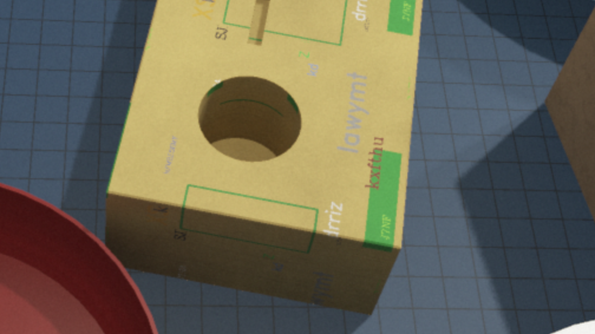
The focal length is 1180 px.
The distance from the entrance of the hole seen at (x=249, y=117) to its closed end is 0.03 metres.
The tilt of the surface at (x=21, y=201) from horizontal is 86 deg.
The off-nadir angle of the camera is 33 deg.
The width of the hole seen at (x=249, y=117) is 0.03 metres.
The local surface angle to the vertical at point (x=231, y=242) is 0 deg.
